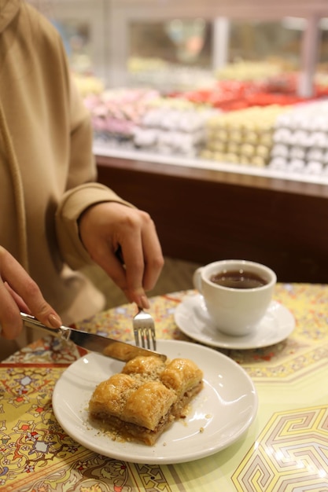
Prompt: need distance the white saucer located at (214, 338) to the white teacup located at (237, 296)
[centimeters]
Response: 5.9 centimeters.

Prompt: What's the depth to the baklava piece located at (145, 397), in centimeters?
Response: 75.9 centimeters.

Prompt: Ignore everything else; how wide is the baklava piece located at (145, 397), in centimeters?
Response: 7.5 centimeters.

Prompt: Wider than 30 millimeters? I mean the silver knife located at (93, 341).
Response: No.

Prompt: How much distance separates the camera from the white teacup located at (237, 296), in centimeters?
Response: 91.1 centimeters.

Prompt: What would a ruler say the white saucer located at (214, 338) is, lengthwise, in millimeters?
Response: 138 millimeters.

